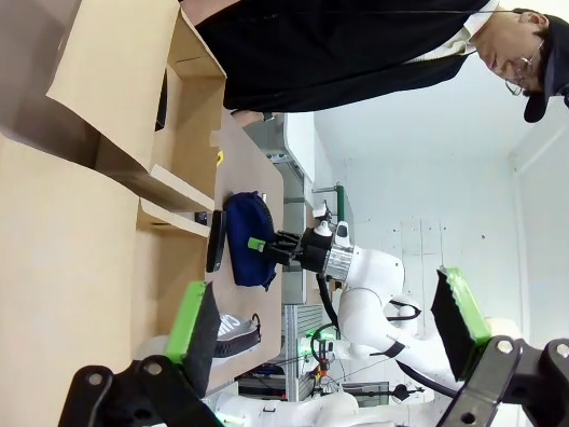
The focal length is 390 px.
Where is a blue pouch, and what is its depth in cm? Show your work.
Pixel: (250, 221)
Edges: (246, 192), (256, 285)
Size in the image = sqrt((256 - 246)^2 + (285 - 192)^2) = 94 px
Real size ≈ 21.6 cm
Distance = focal length * real size / size in the image = 390 * 21.6 / 94 = 89.6 cm
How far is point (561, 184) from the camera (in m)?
2.36
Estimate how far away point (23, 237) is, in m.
0.23
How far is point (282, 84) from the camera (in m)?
0.84
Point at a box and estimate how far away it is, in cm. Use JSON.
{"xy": [130, 36], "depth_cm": 35.6}
